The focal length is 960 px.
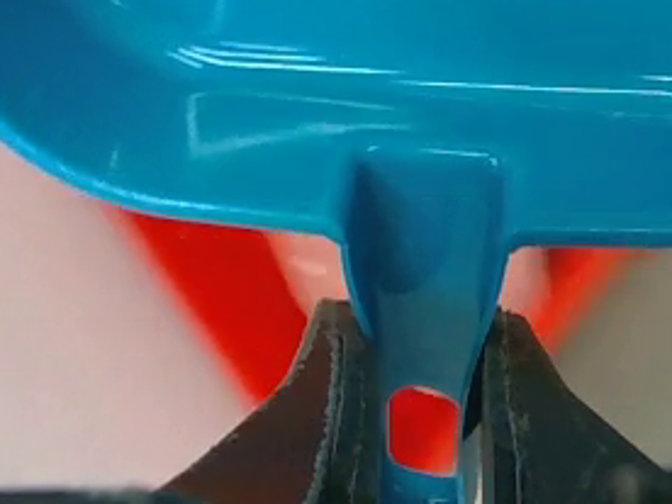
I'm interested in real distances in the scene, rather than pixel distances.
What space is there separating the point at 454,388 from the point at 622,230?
0.113ft

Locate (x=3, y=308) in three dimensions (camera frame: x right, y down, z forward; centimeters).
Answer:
(-19.4, 3.2, 59.2)

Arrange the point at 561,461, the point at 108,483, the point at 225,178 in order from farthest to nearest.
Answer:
the point at 108,483 → the point at 225,178 → the point at 561,461

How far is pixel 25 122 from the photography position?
0.386ft

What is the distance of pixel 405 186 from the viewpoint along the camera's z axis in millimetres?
119

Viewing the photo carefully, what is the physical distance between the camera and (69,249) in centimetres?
63.8

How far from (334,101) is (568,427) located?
55 millimetres

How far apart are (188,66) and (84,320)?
0.501 metres

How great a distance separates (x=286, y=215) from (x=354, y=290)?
1.3 centimetres

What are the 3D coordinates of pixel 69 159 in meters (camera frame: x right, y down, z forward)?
(-0.031, -0.011, 0.118)

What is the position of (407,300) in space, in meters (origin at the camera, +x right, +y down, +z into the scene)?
(0.010, 0.006, 0.125)

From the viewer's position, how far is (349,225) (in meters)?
0.116

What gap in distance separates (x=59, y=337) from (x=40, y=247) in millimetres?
69

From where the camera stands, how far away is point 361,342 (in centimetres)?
12.2

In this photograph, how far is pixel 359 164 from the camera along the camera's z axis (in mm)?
119

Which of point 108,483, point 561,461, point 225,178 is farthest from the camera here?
point 108,483

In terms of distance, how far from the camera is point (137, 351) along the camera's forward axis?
1.989 feet

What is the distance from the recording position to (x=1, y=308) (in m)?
0.592

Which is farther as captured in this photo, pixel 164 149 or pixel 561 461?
pixel 164 149

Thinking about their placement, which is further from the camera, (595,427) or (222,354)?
(222,354)

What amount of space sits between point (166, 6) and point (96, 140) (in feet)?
0.067

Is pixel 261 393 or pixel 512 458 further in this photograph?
pixel 261 393

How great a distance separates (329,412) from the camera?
0.098m
